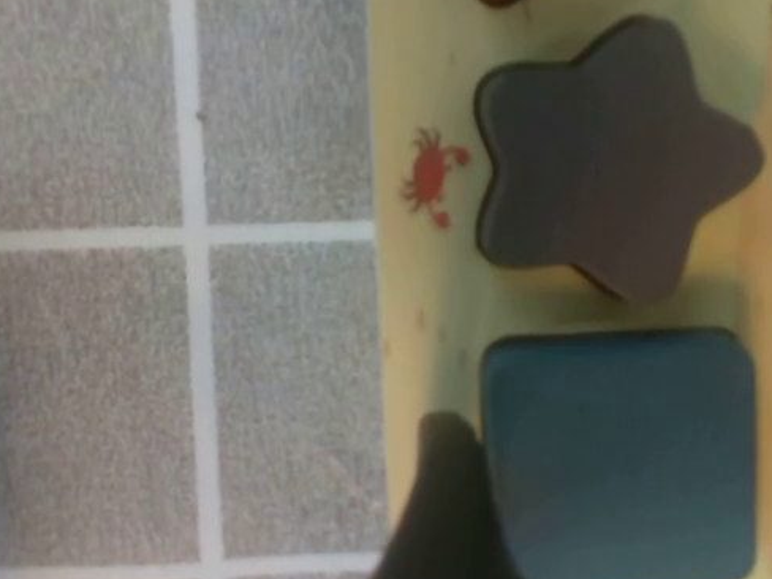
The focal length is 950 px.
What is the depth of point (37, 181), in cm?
13.0
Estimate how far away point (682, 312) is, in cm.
13.0
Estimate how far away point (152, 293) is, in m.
0.13
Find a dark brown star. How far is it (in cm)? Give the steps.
Location: (609, 154)
Edges: (616, 24), (622, 298)
Size in the image = sqrt((622 - 616)^2 + (298 - 24)^2) = 274 px
Actual size: about 3.5 cm
Distance from the camera = focal length * actual size / size in the image = 950 * 3.5 / 274 = 12.1 cm
